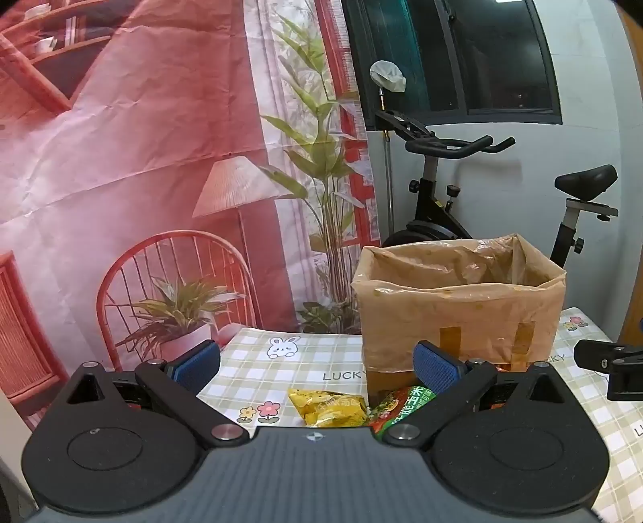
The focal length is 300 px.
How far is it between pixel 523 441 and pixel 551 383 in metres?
0.04

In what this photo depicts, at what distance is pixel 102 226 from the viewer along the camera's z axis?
504 millimetres

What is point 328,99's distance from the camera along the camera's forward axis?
825mm

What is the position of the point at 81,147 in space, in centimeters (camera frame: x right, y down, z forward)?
(-48.7, -25.8, 43.0)

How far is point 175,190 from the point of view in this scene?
0.60m

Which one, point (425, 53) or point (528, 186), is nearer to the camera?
point (528, 186)

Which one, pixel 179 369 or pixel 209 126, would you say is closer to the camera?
pixel 179 369

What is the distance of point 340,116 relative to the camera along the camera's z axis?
86.9 centimetres

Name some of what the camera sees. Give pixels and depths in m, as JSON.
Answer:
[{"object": "green-and-red corn snack packet", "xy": [398, 406], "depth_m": 0.359}, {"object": "crinkly gold foil packet", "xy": [328, 408], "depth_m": 0.387}]

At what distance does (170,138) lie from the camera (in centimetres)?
56.1

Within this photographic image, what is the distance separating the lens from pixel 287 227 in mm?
827

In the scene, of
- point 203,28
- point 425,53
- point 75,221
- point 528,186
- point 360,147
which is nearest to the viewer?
point 75,221

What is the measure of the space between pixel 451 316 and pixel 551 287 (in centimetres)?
15.3

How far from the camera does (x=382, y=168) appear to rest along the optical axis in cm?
165.5

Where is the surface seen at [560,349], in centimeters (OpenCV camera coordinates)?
(52.7, 16.5, 48.0)

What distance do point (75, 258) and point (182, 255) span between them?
25.8 centimetres

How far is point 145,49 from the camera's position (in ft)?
1.48

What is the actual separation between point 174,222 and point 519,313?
0.68 meters
